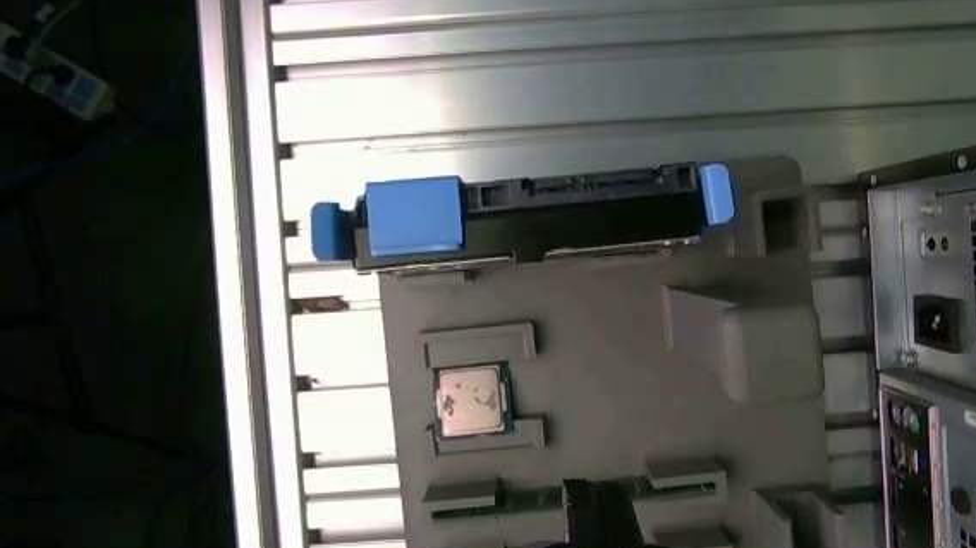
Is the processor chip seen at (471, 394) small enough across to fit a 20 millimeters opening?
No

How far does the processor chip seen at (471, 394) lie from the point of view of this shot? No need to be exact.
Approx. 333 millimeters

